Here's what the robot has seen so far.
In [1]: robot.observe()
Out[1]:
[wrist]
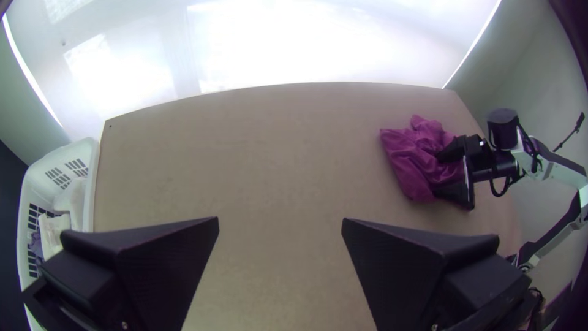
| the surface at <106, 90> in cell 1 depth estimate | 482 mm |
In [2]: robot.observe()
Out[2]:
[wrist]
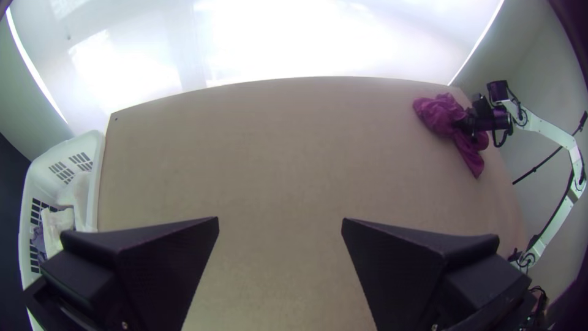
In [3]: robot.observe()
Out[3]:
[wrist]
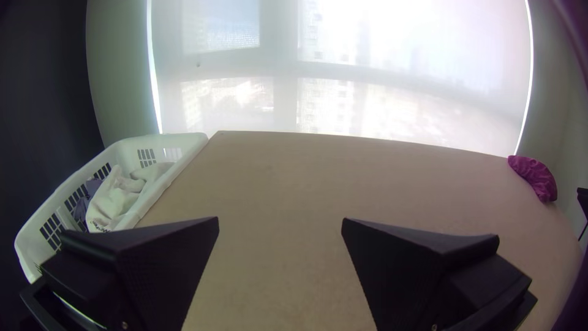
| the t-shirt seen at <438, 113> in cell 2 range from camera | 425 mm |
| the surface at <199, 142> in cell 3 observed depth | 500 mm |
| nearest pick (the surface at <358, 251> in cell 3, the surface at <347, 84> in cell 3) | the surface at <358, 251> in cell 3 |
